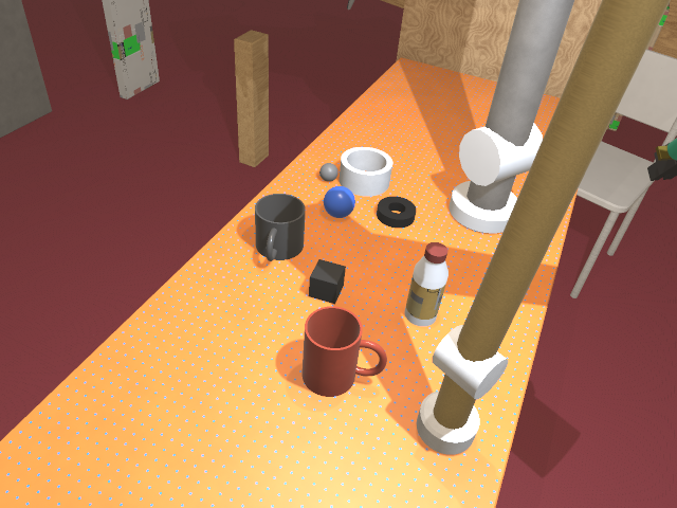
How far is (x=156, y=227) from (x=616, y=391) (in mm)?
1891

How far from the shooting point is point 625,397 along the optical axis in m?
1.948

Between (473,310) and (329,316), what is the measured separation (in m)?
0.219

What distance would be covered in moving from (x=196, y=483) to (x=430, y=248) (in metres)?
0.411

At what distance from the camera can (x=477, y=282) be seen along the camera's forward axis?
36.37 inches

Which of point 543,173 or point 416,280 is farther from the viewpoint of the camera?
point 416,280

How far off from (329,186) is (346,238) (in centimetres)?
15.6

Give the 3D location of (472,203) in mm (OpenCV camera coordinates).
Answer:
(241, -91, 1027)

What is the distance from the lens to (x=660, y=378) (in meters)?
2.022

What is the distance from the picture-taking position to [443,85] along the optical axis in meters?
1.480

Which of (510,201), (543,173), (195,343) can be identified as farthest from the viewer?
(510,201)

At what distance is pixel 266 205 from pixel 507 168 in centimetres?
40.0

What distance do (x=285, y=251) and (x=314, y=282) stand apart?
0.098 metres

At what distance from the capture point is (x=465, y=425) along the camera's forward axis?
680mm

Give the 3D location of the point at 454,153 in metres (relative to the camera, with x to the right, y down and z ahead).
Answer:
(0.248, -0.214, 1.222)

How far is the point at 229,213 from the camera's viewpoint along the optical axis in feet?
8.336

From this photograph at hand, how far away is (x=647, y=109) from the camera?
2157 millimetres

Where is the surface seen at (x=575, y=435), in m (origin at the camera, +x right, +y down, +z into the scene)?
(0.758, 0.579, 1.820)

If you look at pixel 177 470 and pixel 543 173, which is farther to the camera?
pixel 177 470

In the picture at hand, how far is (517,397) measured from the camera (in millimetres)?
760

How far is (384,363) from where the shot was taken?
716 millimetres

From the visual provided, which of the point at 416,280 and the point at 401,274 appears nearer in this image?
the point at 416,280

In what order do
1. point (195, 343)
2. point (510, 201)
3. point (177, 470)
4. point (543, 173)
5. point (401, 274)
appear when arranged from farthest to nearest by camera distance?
point (510, 201)
point (401, 274)
point (195, 343)
point (177, 470)
point (543, 173)
